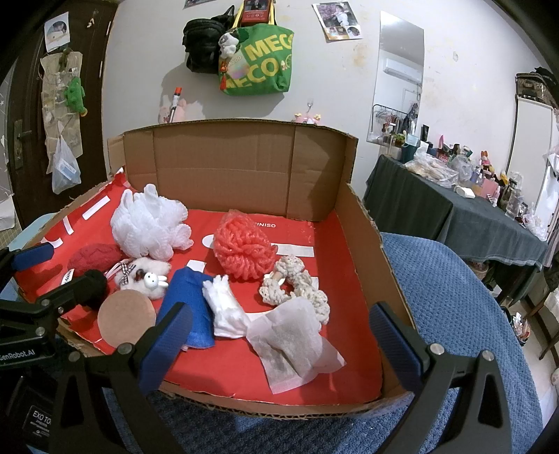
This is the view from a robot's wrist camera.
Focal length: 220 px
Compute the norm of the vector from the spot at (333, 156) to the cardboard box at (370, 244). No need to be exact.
15 cm.

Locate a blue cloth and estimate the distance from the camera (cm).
(189, 296), 16 cm

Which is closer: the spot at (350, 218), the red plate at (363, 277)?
No red plate visible.

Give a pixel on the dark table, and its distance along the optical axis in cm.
(454, 213), 49 cm

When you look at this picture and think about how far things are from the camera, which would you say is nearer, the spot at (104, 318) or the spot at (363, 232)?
The spot at (104, 318).

